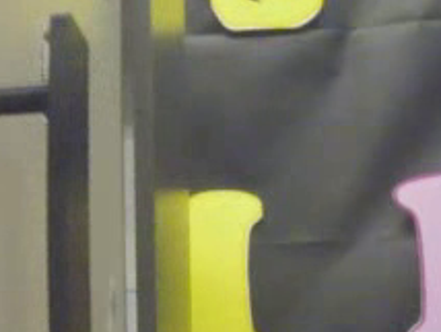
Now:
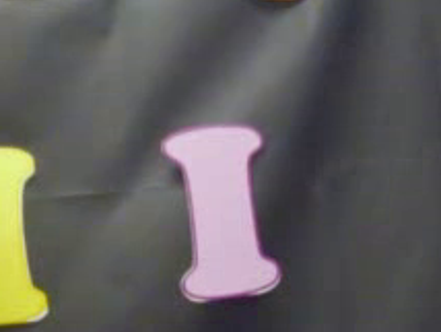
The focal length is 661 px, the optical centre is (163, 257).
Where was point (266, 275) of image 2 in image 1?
out of view
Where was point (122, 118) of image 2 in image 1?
[353, 163]
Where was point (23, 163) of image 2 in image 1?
[251, 208]
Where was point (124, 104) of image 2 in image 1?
[355, 148]
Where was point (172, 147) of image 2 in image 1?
[404, 195]
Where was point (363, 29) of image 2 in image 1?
out of view
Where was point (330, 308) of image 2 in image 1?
out of view
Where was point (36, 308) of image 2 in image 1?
out of view
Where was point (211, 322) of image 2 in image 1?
out of view
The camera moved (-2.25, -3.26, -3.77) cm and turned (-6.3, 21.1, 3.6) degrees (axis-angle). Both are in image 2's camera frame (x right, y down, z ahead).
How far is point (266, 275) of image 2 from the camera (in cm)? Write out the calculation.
Same point in image 1: out of view, so can't triangulate
Depth ≈ 103.4 cm
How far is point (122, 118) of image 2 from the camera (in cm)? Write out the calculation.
Same point in image 1: (353, 163)
Lens distortion: too large to triangulate
Depth ≈ 103.9 cm
